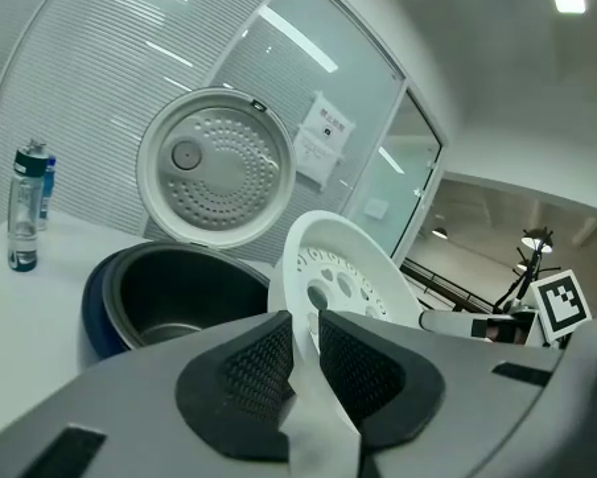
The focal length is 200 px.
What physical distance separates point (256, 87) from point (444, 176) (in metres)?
2.173

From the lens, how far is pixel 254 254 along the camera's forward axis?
3.966 feet

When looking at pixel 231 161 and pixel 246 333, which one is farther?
pixel 231 161

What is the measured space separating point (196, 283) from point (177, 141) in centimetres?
22.6

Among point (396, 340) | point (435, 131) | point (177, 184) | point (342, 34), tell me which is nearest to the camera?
point (396, 340)

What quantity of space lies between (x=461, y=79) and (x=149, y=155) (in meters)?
2.784

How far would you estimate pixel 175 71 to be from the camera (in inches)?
24.72

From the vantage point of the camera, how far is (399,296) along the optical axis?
8.43 inches

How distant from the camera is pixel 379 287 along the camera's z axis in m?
0.212

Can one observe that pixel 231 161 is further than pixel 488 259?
No

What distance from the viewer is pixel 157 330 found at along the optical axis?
27.6 centimetres

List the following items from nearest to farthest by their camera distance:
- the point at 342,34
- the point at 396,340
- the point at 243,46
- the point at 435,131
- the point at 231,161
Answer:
the point at 396,340, the point at 231,161, the point at 243,46, the point at 342,34, the point at 435,131

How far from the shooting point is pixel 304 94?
930 millimetres

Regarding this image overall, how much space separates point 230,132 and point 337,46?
1.190 metres

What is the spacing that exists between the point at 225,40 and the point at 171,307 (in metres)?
1.108

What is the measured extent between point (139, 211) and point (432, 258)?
617.1cm

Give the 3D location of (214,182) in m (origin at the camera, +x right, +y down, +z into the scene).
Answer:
(-0.141, -0.091, 0.311)

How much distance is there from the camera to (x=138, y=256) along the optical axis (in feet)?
0.746

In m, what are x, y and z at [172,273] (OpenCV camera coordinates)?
(-0.193, 0.058, 0.282)

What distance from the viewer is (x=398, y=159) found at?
153.5 centimetres

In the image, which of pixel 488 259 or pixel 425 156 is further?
pixel 488 259

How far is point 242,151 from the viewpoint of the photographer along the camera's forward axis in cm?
31.5

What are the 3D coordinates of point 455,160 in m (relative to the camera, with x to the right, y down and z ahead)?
(1.719, -0.817, 1.724)
